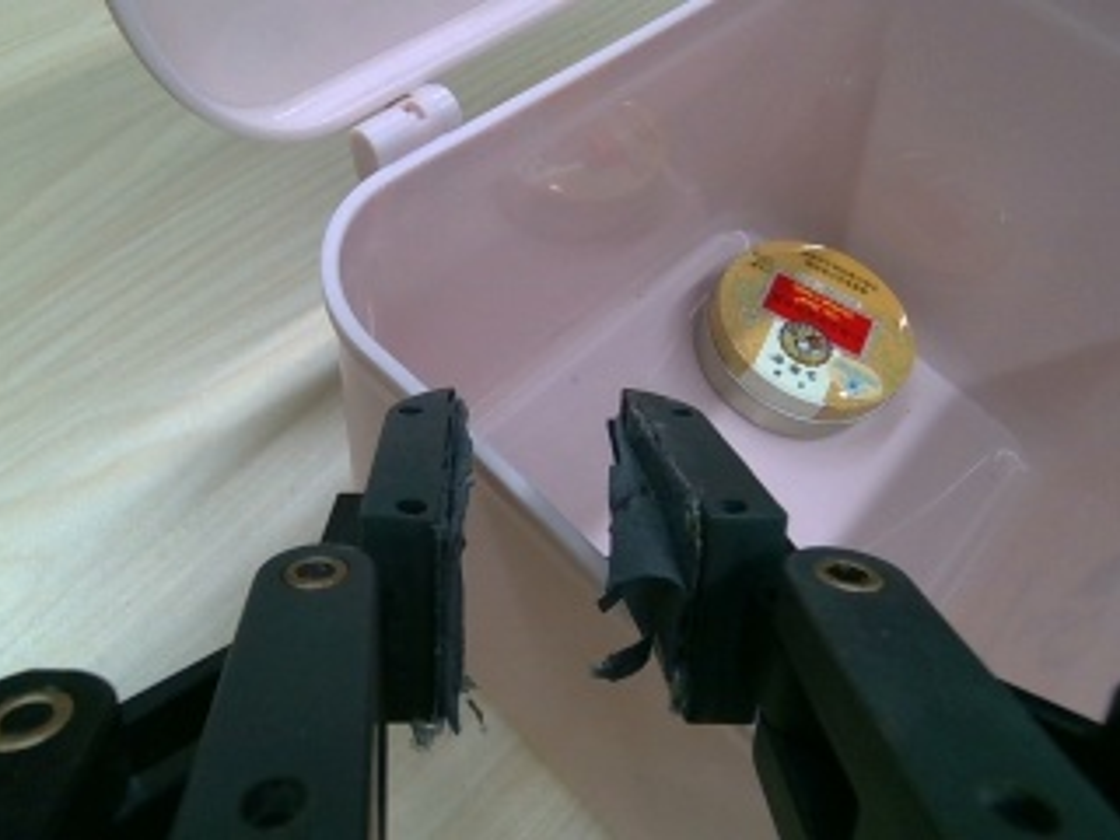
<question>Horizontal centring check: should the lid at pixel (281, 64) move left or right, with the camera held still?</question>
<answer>right</answer>
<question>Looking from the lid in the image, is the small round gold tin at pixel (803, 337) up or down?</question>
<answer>down</answer>
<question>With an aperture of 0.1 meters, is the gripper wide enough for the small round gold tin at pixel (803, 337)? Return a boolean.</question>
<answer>True</answer>
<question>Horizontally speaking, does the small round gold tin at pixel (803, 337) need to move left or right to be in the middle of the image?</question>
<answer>left</answer>
